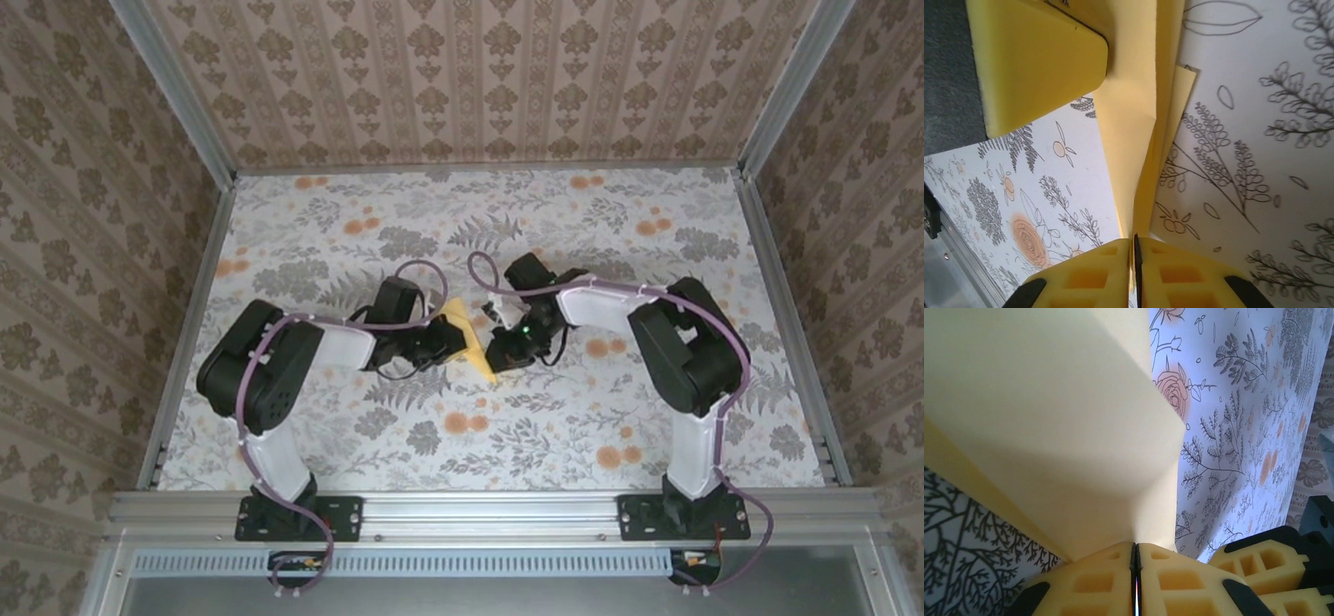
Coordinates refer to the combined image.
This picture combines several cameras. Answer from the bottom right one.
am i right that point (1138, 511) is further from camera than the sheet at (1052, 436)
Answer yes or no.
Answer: Yes
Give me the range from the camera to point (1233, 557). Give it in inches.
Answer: 5.4 inches
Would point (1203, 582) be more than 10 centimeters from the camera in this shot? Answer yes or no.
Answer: No
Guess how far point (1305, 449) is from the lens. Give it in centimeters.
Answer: 58.4 centimeters
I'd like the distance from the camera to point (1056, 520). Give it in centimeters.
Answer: 6.8 centimeters
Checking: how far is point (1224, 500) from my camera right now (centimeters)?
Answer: 18.6 centimeters
